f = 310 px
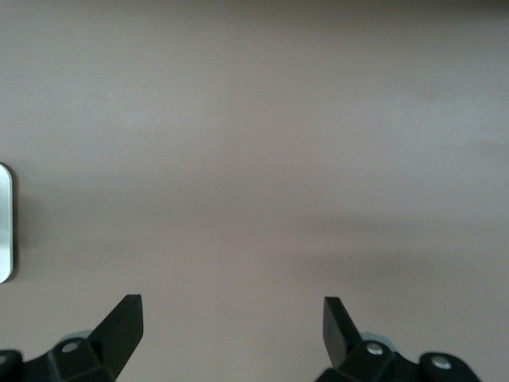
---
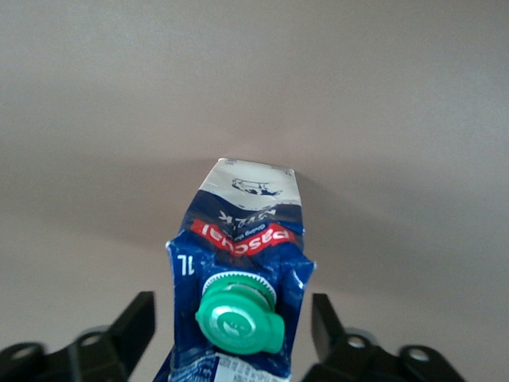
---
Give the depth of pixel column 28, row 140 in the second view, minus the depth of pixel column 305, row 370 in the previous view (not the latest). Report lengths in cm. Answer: -28.4
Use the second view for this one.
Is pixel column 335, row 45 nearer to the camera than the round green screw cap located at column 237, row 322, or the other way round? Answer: round green screw cap located at column 237, row 322
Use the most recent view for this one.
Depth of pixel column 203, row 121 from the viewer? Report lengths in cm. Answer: 29.1
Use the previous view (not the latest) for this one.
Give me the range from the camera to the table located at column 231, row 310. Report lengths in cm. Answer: 57.0
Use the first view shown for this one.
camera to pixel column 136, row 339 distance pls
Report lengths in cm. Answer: 14.1
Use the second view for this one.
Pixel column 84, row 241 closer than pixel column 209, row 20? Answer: No
